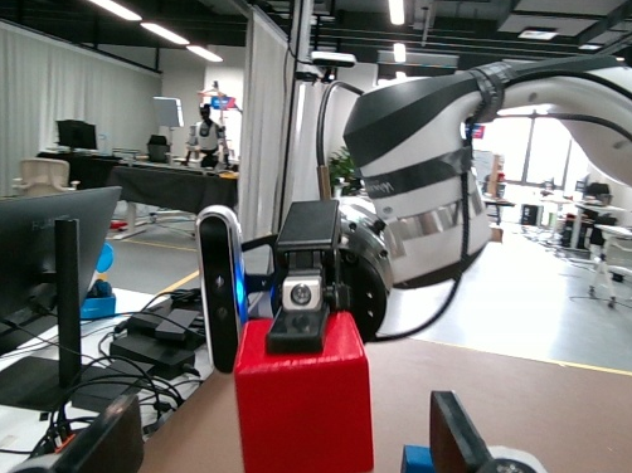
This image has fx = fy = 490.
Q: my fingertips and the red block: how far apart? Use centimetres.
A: 7 centimeters
